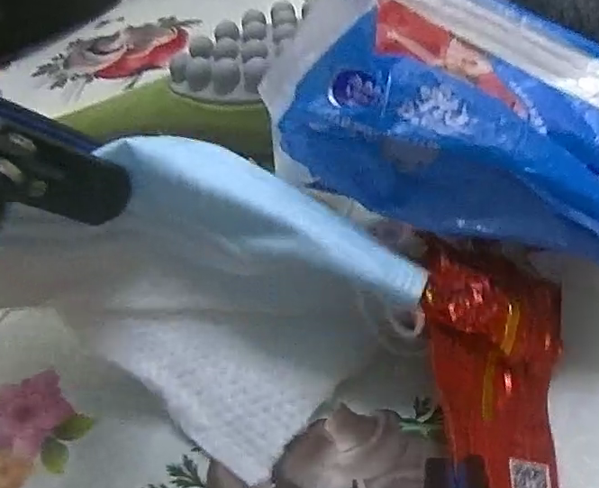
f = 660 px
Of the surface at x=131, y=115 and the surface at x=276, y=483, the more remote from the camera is the surface at x=131, y=115.
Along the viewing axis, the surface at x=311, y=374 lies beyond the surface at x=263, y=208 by 1.5 inches.
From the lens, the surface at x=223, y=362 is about 8.5 inches away.
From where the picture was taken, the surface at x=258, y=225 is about 7.3 inches away.
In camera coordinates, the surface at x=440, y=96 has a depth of 7.1 inches.
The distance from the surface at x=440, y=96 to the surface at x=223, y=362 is 4.2 inches.
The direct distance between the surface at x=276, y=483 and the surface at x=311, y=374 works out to 1.5 inches.
